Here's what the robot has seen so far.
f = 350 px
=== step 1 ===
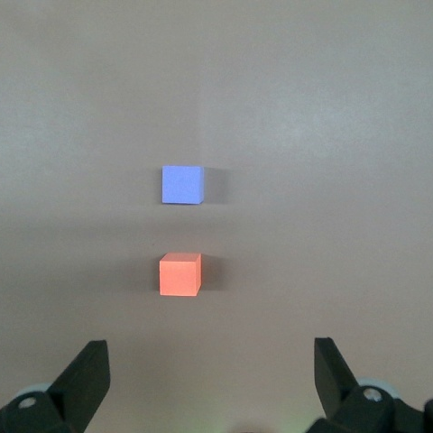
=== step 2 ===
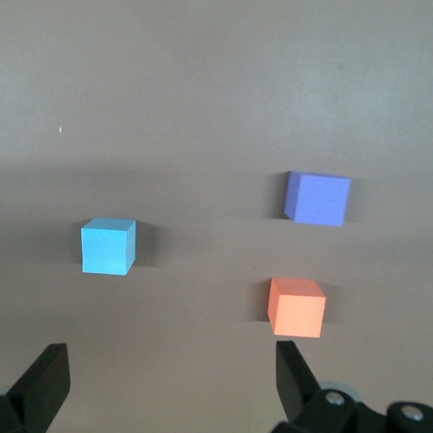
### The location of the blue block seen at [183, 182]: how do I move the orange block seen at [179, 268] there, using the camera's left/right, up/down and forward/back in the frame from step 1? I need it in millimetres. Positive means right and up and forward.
9, 141, -23

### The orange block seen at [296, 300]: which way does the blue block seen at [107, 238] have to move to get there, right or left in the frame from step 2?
right

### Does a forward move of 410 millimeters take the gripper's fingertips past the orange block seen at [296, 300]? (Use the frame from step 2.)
yes

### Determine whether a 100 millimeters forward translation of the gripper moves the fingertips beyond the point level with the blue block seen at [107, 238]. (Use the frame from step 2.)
no

